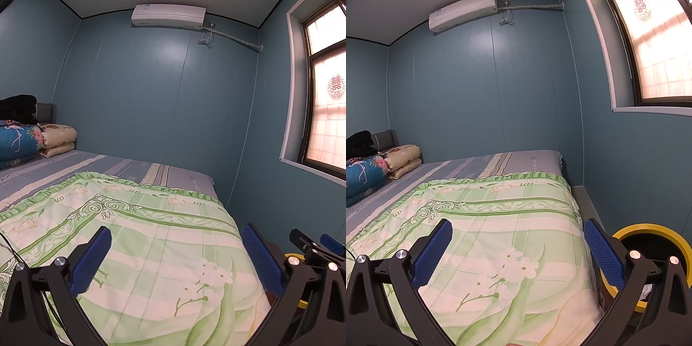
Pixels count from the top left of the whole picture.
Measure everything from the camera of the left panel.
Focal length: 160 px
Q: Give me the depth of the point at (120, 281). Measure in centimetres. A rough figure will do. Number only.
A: 32
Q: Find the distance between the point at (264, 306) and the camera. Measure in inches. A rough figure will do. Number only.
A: 11
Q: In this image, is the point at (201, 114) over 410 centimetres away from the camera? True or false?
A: False
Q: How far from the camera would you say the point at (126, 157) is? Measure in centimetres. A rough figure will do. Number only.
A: 189
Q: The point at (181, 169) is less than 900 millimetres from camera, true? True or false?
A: False
